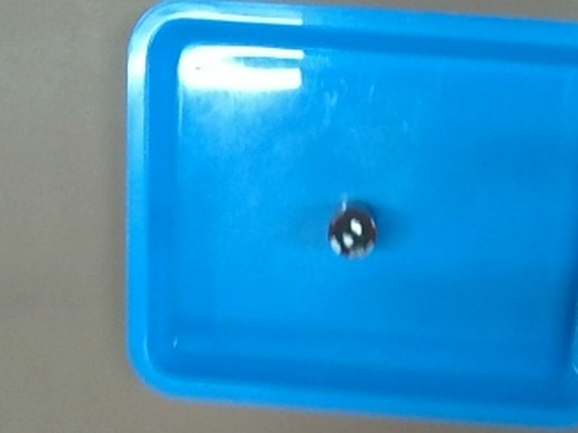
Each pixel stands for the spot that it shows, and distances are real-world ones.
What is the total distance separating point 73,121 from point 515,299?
330mm

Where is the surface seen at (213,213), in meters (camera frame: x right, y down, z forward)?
(-0.052, -0.001, 0.485)

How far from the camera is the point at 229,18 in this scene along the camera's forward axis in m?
0.439

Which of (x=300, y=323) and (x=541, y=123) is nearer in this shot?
(x=541, y=123)

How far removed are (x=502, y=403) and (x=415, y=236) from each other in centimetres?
13.1

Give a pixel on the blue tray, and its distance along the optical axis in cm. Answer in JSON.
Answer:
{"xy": [155, 224], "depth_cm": 47.4}

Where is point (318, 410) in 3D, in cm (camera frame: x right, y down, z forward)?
(2.2, 14.3, 50.1)

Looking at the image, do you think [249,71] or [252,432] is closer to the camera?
[249,71]

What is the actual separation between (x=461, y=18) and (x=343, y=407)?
0.270 m

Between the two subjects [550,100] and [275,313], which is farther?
[275,313]

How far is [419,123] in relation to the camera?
459 mm

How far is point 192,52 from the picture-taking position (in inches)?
18.43

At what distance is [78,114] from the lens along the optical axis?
48.6 cm

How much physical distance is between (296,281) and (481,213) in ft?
0.449

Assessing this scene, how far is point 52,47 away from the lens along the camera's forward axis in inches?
18.91

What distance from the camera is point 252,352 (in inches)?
19.69

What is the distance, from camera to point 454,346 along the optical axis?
483 millimetres

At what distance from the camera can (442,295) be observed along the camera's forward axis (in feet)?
1.565
